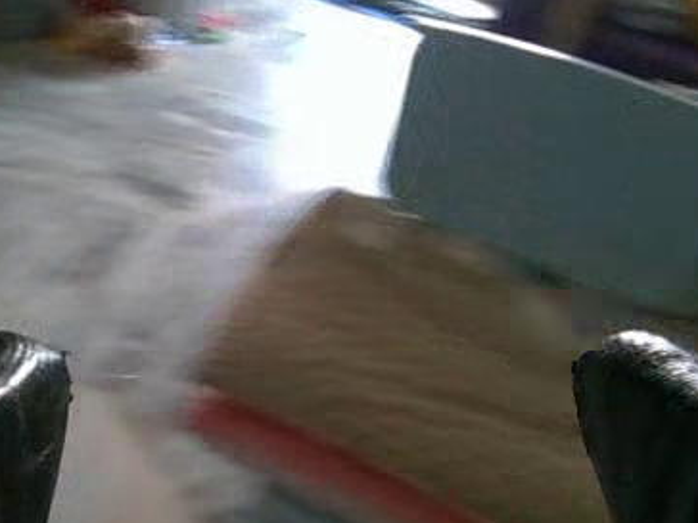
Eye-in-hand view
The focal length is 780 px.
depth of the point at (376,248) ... 78.8 centimeters
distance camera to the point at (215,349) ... 68.5 centimeters
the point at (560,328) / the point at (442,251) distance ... 13.8 centimeters
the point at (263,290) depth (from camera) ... 74.1 centimeters
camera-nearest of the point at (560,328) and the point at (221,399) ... the point at (221,399)
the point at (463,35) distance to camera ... 77.2 centimeters
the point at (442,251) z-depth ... 80.6 centimeters
